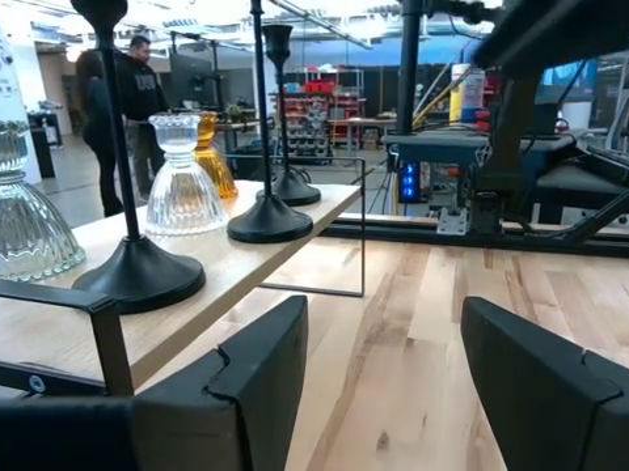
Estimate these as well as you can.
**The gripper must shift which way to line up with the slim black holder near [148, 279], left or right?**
Left.

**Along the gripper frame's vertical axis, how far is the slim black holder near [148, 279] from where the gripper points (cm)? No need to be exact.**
Down by 5 cm.

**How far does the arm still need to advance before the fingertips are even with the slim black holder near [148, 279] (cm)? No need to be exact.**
12 cm.

